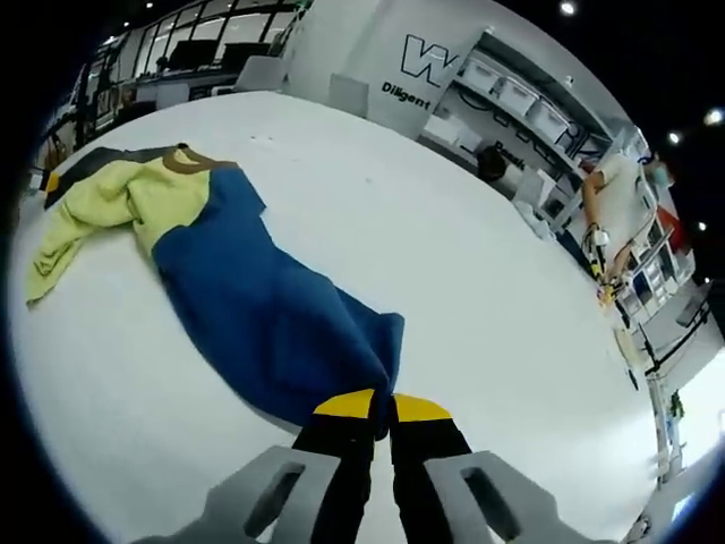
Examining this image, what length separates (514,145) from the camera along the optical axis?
190.1cm

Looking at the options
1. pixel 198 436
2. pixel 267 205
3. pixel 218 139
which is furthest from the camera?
pixel 218 139

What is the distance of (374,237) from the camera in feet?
0.855

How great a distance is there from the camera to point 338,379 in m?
0.122

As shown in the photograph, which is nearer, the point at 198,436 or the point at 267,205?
the point at 198,436

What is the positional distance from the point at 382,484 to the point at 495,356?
168mm

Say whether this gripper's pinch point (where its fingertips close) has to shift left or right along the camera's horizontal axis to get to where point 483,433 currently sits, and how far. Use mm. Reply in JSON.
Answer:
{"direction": "right", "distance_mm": 76}

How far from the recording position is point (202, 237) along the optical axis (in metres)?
0.152

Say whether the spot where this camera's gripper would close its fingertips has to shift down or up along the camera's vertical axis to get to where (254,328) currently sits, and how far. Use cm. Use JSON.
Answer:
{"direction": "up", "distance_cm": 2.9}

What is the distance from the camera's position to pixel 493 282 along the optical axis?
0.308 metres

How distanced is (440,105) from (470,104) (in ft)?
1.046

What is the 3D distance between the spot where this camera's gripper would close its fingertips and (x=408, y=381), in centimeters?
4.2

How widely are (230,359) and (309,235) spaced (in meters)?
0.141

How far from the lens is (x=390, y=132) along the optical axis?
73.1 centimetres

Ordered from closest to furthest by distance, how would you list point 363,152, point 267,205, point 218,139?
point 267,205, point 218,139, point 363,152

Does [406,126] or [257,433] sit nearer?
[257,433]

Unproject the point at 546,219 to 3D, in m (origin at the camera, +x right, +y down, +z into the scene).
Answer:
(1.563, -0.594, 1.727)

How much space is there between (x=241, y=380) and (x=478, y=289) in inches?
10.57

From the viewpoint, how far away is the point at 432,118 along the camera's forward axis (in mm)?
1493

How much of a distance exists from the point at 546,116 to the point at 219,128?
6.902 ft

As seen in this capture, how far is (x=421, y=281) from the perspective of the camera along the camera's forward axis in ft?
0.799

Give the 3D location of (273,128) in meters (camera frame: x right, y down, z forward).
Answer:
(-0.215, -0.328, 0.392)

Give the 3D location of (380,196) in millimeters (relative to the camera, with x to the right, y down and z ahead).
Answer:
(6, -129, 336)

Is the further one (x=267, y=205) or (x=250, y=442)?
(x=267, y=205)

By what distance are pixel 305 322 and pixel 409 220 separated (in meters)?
0.235

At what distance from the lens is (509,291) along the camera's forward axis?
31.4cm

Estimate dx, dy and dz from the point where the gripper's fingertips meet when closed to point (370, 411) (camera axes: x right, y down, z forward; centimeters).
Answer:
(-1.3, -0.2, -3.8)
